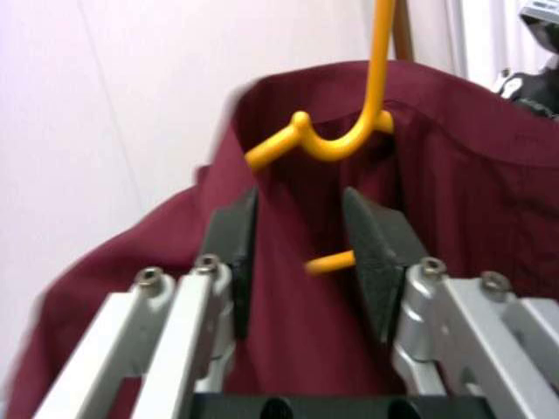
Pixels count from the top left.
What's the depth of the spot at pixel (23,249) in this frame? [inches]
22

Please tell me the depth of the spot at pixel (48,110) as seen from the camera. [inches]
22

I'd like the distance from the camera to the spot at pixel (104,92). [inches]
24

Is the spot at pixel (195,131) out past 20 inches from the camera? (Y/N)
Y

